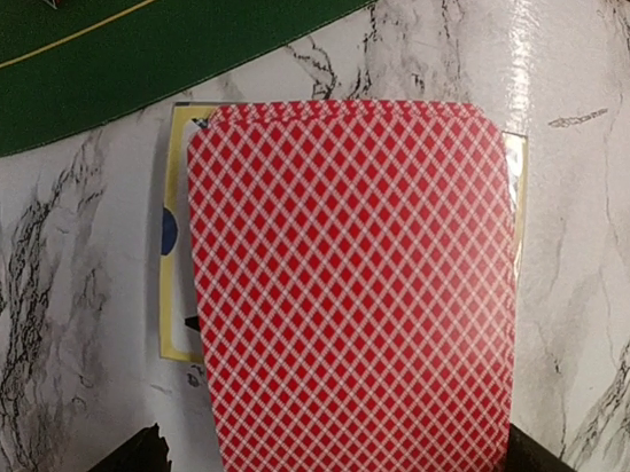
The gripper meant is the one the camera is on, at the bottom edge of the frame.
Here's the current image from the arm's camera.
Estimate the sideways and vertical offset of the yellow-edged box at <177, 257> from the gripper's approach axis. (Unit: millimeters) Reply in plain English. The alignment correction needed for the yellow-edged box at <177, 257> in the gripper's frame is 36 millimeters to the left and 49 millimeters up.
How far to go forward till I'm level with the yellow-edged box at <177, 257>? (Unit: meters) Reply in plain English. The gripper's remaining advance to be level with the yellow-edged box at <177, 257> is 0.018 meters.
